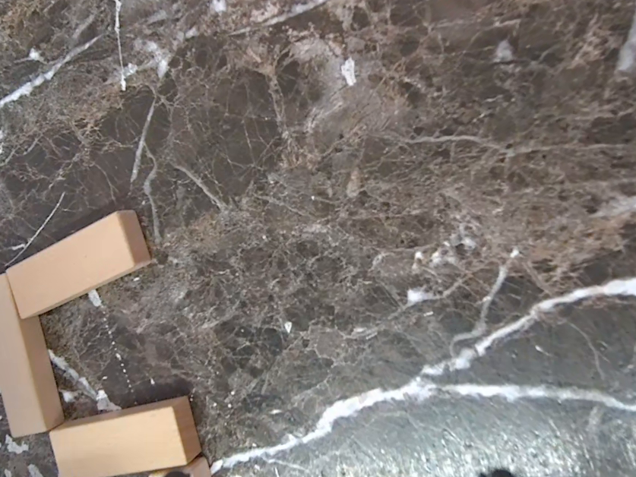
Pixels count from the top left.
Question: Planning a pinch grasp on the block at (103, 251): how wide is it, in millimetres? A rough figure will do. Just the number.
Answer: 30

